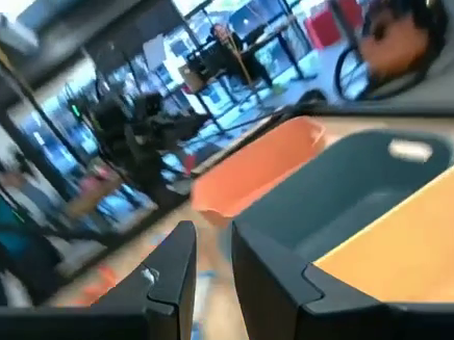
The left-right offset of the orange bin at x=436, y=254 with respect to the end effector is 16.6 centimetres right.
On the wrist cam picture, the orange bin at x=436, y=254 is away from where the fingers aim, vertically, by 7.6 centimetres down.
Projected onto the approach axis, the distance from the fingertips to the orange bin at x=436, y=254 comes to 10.9 centimetres.
